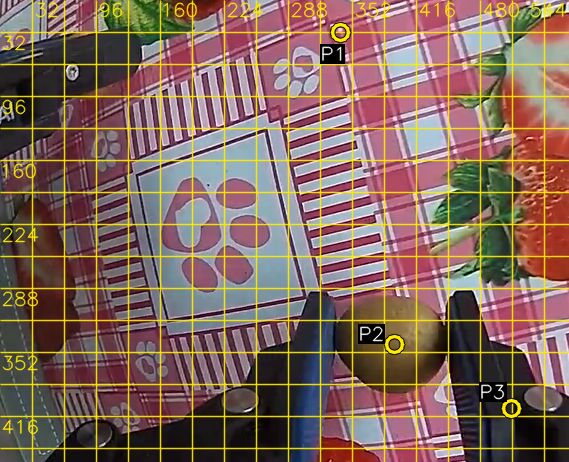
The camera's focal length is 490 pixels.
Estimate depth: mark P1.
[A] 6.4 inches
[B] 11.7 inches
A
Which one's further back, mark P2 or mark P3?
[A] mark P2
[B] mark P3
A
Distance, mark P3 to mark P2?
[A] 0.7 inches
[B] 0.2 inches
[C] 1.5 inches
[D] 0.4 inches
C
